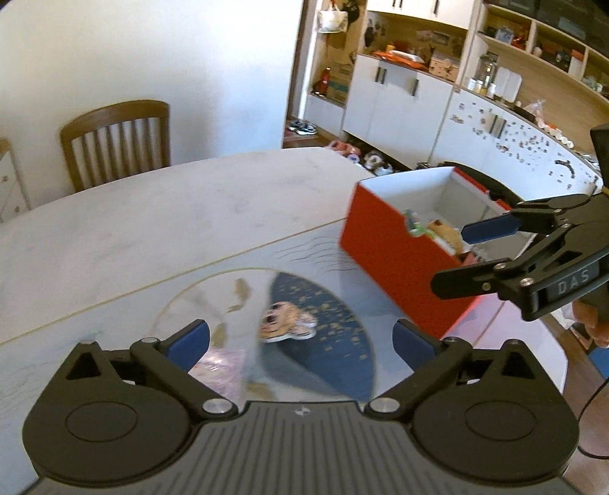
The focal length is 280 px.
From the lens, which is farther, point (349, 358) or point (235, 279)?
point (235, 279)

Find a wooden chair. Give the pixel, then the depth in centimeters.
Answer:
[114, 140], 89.2 centimeters

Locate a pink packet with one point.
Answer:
[217,364]

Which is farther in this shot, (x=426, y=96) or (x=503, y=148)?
(x=426, y=96)

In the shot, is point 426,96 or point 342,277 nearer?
point 342,277

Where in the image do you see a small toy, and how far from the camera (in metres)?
(286, 320), 0.283 metres

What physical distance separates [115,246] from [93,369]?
351mm

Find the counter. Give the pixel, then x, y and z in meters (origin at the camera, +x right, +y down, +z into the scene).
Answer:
(152,227), at (-0.228, -0.040, 0.394)

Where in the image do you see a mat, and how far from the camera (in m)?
[322,343], 0.301 m

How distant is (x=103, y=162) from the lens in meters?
0.898

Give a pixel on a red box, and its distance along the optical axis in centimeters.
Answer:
[396, 262], 33.7 centimeters

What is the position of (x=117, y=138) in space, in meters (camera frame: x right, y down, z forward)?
(-0.738, -0.462, 0.895)

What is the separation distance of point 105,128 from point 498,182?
138.3cm

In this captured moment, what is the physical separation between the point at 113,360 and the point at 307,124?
10.280 feet

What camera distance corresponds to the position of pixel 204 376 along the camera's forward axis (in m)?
0.209

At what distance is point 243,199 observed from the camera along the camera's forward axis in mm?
480

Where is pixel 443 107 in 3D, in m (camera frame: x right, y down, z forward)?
(1.037, -1.065, 1.684)

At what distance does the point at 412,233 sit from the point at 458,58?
2.218 meters

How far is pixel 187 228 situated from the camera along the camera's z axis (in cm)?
40.5

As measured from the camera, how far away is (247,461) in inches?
1.65

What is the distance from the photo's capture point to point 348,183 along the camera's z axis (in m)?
0.578

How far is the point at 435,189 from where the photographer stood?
499 millimetres

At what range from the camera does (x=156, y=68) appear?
2.665 ft
